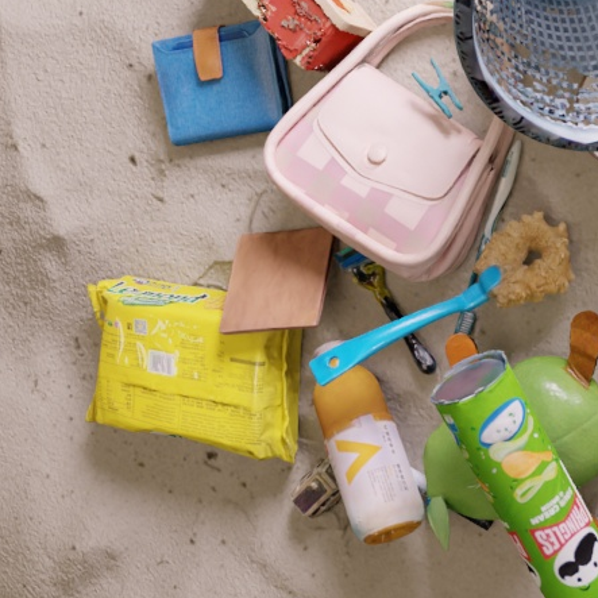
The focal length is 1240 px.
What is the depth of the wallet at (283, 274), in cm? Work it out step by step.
Edge pixels: (228, 281), (326, 280)
Real size: about 9.1 cm
Size in the image = sqrt((326 - 228)^2 + (281 - 280)^2) = 98 px
Depth = focal length * real size / size in the image = 1240 * 9.1 / 98 = 115.1 cm
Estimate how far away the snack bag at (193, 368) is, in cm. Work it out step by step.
Edge pixels: (96, 366), (302, 366)
Real size: about 20.2 cm
Size in the image = 302 - 96 = 206 px
Depth = focal length * real size / size in the image = 1240 * 20.2 / 206 = 121.6 cm
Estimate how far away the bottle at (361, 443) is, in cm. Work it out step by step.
Edge pixels: (338, 376), (400, 538)
Real size: about 16.0 cm
Size in the image = sqrt((400 - 338)^2 + (538 - 376)^2) = 173 px
Depth = focal length * real size / size in the image = 1240 * 16.0 / 173 = 114.7 cm
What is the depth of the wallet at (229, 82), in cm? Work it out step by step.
Edge pixels: (160, 93), (286, 67)
Real size: about 12.3 cm
Size in the image = sqrt((286 - 160)^2 + (93 - 67)^2) = 129 px
Depth = focal length * real size / size in the image = 1240 * 12.3 / 129 = 118.2 cm
